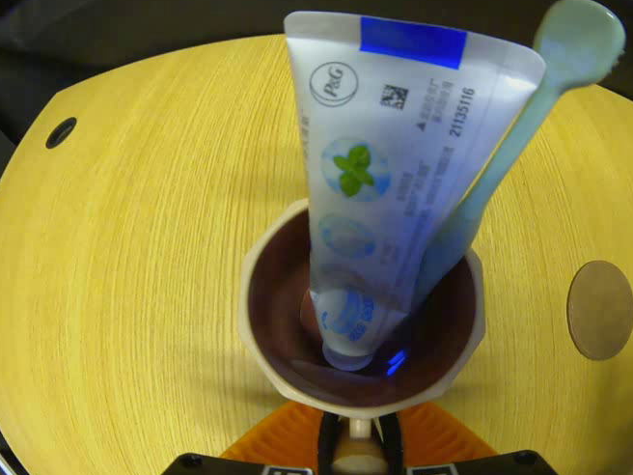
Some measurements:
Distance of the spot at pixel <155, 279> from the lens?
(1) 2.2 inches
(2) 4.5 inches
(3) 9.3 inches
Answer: 3
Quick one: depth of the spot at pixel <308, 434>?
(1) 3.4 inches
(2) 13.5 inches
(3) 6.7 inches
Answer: 1
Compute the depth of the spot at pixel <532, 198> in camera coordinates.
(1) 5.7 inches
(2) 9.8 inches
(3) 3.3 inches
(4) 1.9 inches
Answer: 2
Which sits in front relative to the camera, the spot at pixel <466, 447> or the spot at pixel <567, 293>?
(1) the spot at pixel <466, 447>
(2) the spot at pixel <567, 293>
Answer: 1
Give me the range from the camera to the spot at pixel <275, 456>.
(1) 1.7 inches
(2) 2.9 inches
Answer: 2
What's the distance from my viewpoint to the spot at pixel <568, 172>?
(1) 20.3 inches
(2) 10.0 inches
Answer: 2
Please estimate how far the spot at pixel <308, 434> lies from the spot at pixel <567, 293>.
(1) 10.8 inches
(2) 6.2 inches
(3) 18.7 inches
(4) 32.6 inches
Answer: 1
